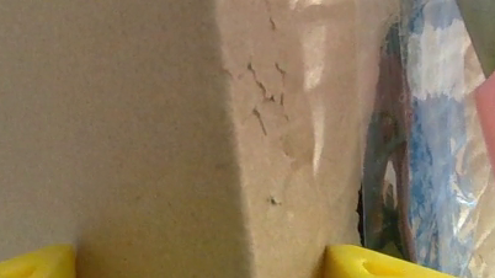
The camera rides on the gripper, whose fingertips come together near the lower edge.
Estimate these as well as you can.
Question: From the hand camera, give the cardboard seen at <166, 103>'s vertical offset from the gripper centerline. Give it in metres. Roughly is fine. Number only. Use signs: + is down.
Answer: -0.04

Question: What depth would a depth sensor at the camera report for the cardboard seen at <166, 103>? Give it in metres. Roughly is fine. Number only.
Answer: 0.07

